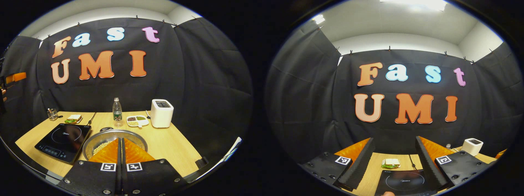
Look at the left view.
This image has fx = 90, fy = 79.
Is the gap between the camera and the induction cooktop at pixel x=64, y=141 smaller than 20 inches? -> yes
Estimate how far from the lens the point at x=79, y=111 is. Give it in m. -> 0.880 meters
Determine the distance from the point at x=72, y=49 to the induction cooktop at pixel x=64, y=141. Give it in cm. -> 106.2 centimeters
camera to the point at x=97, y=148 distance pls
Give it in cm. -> 33.7 centimeters
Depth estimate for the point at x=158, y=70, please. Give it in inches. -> 35.1 inches
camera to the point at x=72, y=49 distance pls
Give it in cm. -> 70.9 centimeters
